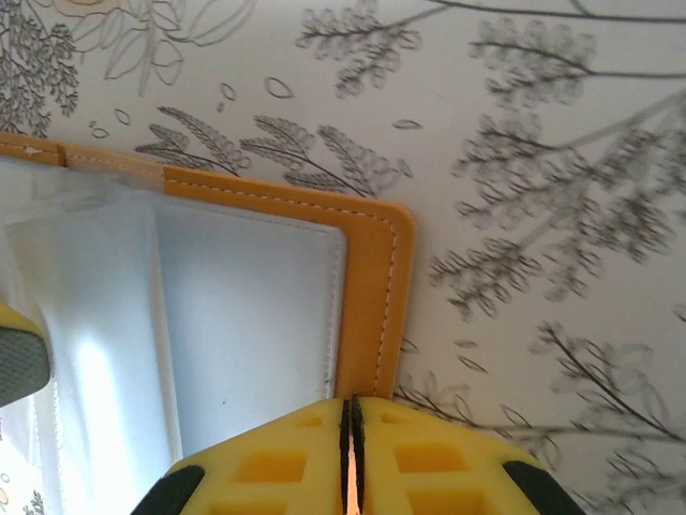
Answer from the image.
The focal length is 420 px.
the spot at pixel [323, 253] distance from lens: 8.6 centimeters.
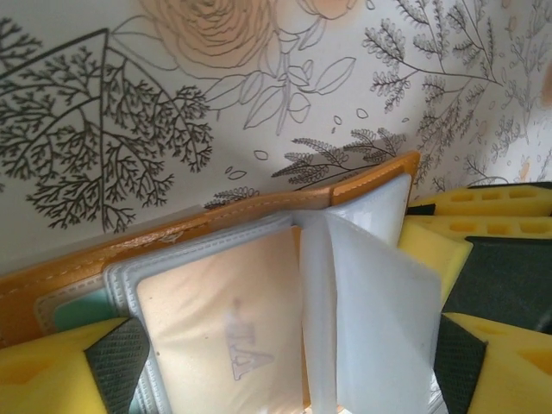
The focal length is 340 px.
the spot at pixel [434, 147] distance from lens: 16.8 centimeters.
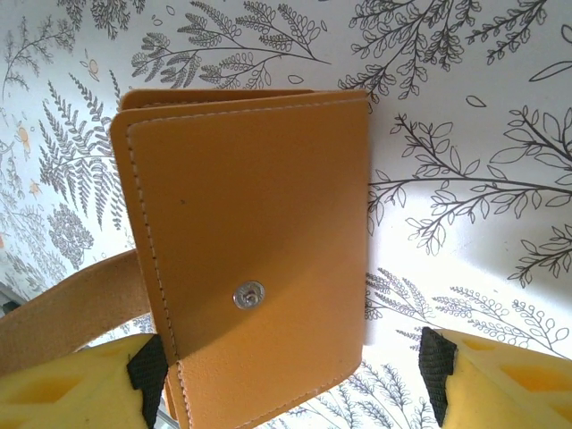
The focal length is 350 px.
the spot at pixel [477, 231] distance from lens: 10.9 centimeters.
